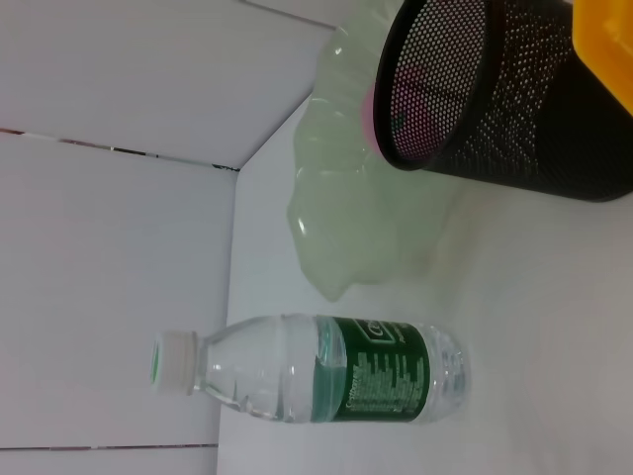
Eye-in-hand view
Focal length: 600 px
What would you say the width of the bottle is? 57mm
